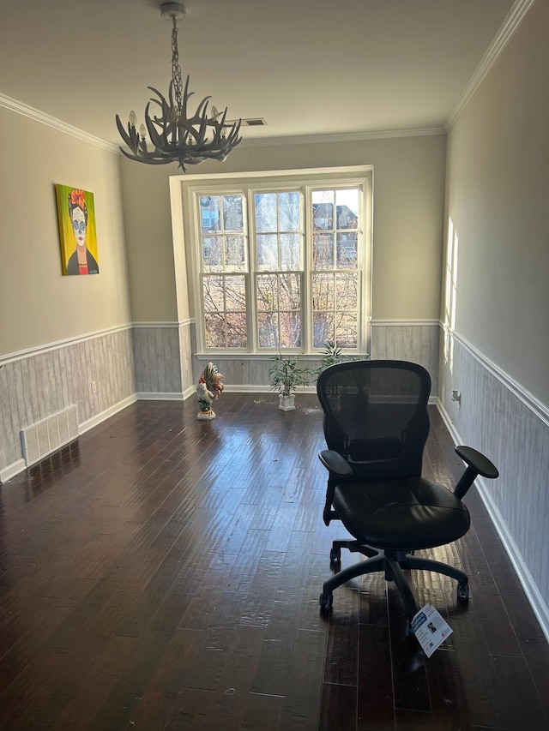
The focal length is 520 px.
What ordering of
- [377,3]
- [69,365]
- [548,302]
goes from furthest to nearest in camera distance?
[69,365]
[377,3]
[548,302]

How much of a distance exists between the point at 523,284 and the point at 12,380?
3440mm

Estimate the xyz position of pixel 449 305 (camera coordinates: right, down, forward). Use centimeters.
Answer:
(161, -55, 484)

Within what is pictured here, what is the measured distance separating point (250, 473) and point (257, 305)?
2779 millimetres

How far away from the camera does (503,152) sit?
9.55 feet

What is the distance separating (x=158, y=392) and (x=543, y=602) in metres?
4.55

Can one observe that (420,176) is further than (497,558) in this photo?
Yes

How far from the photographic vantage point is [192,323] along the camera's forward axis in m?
6.21

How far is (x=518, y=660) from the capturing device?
1.94 metres

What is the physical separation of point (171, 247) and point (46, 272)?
1673 millimetres

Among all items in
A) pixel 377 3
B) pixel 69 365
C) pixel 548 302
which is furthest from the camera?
pixel 69 365

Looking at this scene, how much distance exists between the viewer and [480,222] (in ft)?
11.4

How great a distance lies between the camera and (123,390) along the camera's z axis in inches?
223

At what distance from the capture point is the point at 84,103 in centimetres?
398

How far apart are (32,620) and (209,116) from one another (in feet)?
12.5

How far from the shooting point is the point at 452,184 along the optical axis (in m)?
4.71

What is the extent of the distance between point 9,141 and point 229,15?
2.09 m

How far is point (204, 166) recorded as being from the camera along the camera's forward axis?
5504 millimetres

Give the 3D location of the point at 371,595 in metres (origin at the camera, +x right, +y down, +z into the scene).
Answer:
(0.43, 1.03, 2.34)

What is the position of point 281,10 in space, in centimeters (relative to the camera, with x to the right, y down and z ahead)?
(4, -177, 261)

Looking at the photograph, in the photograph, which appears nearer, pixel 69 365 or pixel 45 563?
pixel 45 563

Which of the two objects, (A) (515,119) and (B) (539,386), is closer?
(B) (539,386)

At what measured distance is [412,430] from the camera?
243cm
